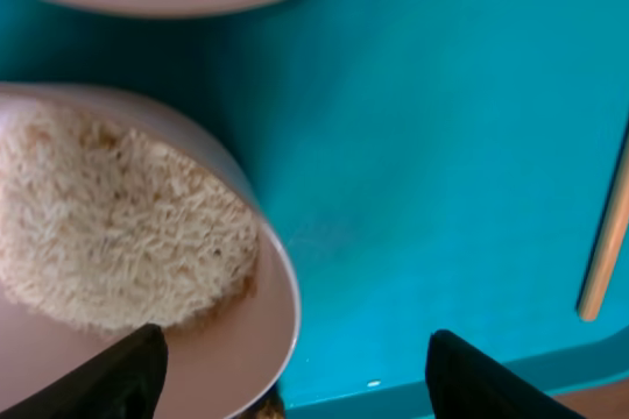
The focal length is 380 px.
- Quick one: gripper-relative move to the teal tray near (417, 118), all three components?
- I'd say 0.040 m right, 0.045 m up and 0.054 m forward.
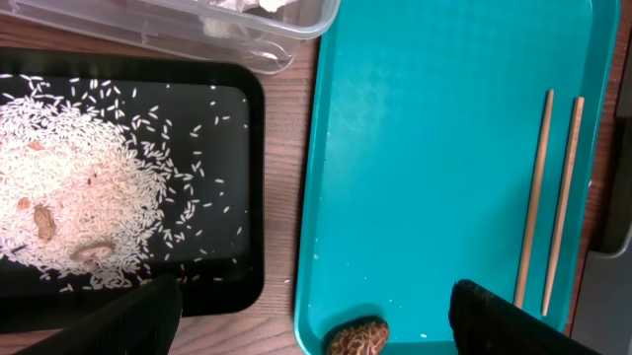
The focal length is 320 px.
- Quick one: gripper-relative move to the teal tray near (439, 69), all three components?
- I'd say 0.116 m right, 0.032 m up and 0.247 m forward.
